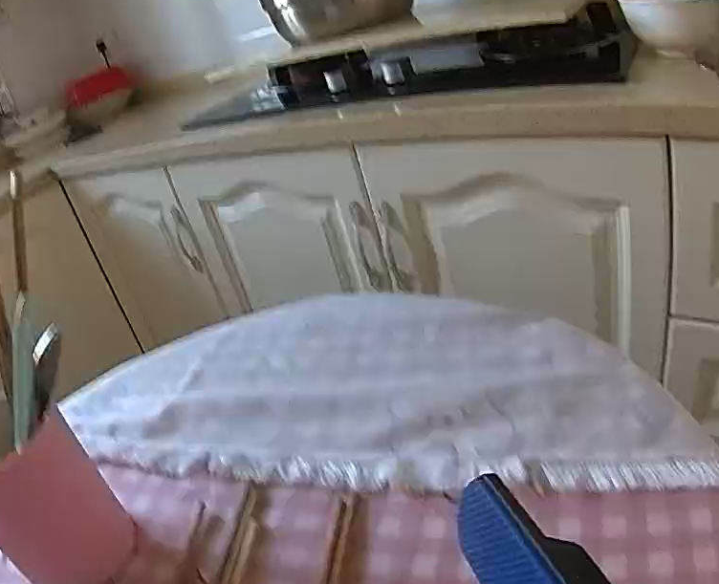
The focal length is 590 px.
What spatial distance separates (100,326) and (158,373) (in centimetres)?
98.1

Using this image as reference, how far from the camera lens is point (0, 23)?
150.0cm

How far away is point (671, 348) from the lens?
2.197 ft

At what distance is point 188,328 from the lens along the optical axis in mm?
1282

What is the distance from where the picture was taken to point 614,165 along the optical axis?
593 mm

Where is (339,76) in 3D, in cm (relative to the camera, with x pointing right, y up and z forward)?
(-1.9, 31.9, 84.4)

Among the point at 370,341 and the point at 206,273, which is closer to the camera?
the point at 370,341

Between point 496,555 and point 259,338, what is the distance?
410mm

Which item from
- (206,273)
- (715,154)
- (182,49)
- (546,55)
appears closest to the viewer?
(715,154)

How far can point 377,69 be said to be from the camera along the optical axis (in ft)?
2.843

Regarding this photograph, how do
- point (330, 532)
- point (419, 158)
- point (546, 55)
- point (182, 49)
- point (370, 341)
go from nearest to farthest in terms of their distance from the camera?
point (330, 532) < point (370, 341) < point (419, 158) < point (546, 55) < point (182, 49)

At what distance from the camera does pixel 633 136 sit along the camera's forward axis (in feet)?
1.843

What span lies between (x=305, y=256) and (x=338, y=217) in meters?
0.115

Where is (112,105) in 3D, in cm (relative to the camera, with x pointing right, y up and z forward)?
(-73.3, 58.5, 163.7)

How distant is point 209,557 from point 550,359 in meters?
0.248

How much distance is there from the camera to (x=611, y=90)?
0.593 metres

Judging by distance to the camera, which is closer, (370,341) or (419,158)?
(370,341)

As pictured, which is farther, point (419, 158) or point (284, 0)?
point (284, 0)

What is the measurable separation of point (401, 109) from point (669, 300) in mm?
400

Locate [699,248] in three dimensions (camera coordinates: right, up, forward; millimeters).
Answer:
(387, 51, 584)

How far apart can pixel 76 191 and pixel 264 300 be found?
20.84 inches

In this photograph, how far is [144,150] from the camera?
39.24 inches

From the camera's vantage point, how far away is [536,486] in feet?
0.980
